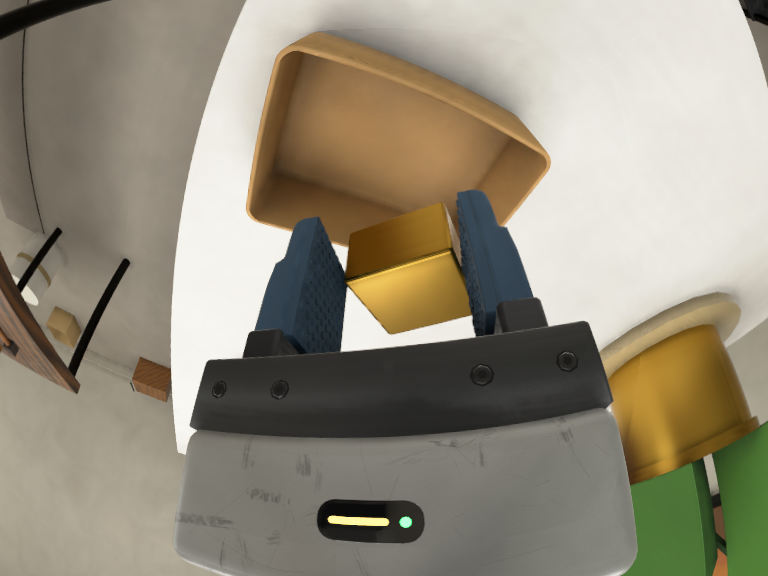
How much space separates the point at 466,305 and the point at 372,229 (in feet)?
0.18

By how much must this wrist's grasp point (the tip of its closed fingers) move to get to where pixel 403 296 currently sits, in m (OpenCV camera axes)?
(0.004, 0.023, 0.014)

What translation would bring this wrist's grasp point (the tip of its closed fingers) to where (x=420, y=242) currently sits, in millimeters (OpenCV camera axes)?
(10, 1, 1)

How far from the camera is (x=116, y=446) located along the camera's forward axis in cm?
204.8

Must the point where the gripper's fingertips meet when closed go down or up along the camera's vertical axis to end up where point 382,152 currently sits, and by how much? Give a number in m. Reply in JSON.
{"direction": "up", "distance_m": 0.074}

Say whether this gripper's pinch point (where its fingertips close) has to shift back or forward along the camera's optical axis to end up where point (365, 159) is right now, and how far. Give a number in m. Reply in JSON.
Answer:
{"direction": "forward", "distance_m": 0.089}

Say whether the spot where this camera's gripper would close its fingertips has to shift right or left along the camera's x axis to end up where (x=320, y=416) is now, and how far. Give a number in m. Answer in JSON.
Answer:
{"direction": "left", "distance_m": 0.018}

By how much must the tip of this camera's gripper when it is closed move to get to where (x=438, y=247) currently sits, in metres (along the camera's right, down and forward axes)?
(0.016, 0.003, -0.005)

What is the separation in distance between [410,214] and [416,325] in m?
0.05

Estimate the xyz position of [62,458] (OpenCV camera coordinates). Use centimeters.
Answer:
(-284.1, 150.6, 163.5)

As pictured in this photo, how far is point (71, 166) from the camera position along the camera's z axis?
2.952 feet

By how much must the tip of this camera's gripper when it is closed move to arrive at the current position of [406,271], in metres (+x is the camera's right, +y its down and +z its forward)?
(0.004, 0.012, 0.002)

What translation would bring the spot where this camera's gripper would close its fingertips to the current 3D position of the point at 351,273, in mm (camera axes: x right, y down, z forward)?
(-18, 13, 9)

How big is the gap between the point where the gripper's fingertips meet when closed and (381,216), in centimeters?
11.3

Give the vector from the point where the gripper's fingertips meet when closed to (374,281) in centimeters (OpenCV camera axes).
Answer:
(-0.9, 1.6, 0.7)

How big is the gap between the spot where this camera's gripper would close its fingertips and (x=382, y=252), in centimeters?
1.0

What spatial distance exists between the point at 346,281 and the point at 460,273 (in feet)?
0.15

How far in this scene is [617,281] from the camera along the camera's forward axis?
0.32m

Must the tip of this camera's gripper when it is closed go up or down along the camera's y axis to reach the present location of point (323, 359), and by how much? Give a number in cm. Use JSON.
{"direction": "down", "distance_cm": 3.5}

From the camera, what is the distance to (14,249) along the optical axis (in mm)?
1232
